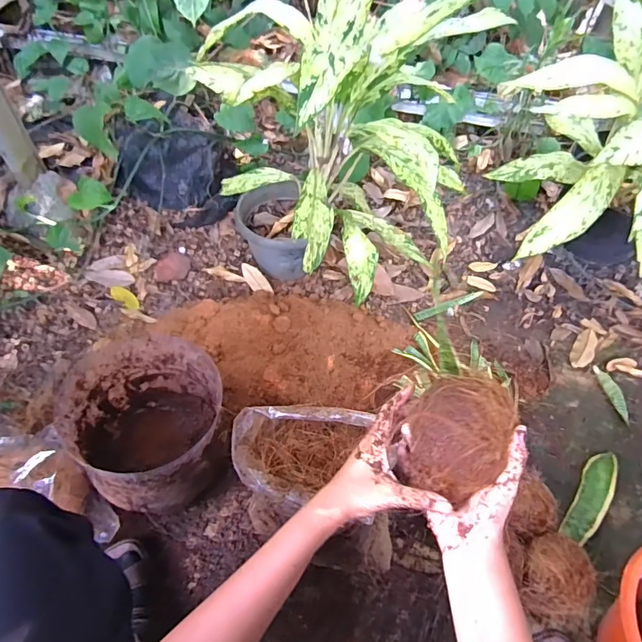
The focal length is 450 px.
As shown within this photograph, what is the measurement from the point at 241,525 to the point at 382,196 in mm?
958

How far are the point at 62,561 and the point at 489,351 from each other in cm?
95.0

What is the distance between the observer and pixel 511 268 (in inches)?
47.63

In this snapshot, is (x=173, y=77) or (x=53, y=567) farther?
(x=173, y=77)

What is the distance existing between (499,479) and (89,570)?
14.98 inches

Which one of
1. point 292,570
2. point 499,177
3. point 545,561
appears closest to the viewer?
point 292,570

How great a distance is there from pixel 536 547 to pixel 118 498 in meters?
0.667

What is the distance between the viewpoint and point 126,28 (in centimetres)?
160.2

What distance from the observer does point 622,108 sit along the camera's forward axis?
815 millimetres

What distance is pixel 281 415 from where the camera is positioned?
0.716 meters

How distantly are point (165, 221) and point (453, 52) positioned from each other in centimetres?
115.4

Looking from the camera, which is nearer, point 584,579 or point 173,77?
point 584,579

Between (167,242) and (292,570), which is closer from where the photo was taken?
(292,570)

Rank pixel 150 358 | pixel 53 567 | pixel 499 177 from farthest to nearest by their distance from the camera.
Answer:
pixel 499 177 → pixel 150 358 → pixel 53 567

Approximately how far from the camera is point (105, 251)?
1187 mm

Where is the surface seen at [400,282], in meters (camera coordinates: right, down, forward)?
(0.212, -0.102, 1.202)

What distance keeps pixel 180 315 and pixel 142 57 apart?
0.794 metres

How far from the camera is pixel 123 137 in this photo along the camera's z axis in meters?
1.194

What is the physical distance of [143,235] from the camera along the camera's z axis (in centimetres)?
121.0

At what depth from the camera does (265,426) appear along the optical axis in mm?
765

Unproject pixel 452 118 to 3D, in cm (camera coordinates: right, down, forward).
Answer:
(38.8, -59.7, 133.6)

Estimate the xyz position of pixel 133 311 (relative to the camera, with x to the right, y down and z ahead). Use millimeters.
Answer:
(-465, -22, 1124)

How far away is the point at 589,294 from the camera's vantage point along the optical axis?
1168 millimetres
